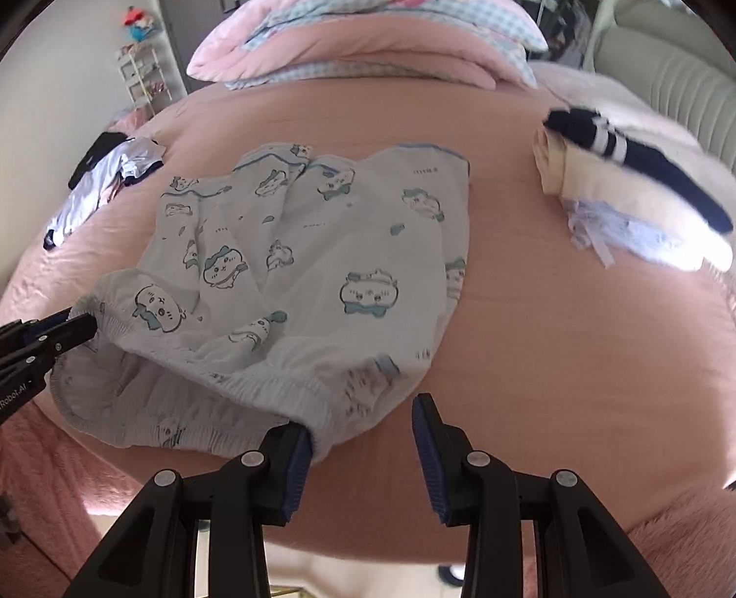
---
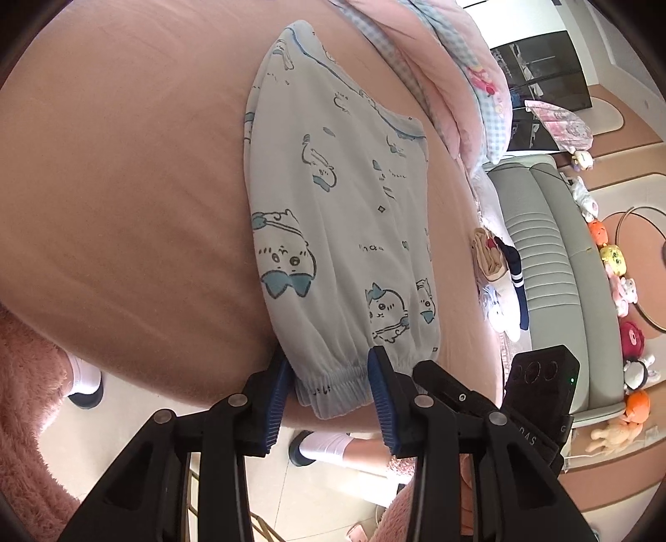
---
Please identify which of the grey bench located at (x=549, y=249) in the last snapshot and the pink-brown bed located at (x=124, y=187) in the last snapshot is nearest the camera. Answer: the pink-brown bed
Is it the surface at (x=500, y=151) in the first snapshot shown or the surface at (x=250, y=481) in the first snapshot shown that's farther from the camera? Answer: the surface at (x=500, y=151) in the first snapshot shown
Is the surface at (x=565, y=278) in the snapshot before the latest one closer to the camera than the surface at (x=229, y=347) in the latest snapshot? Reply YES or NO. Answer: NO
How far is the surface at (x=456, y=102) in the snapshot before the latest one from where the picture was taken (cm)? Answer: 47.6cm
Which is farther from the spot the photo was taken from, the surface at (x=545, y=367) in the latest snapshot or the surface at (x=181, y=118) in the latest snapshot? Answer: the surface at (x=545, y=367) in the latest snapshot
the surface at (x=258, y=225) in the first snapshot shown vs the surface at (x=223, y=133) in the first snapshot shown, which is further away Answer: the surface at (x=223, y=133) in the first snapshot shown
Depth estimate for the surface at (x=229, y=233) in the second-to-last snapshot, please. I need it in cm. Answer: 24.2cm
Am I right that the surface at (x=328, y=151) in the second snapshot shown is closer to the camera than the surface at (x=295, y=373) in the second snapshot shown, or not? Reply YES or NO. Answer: NO
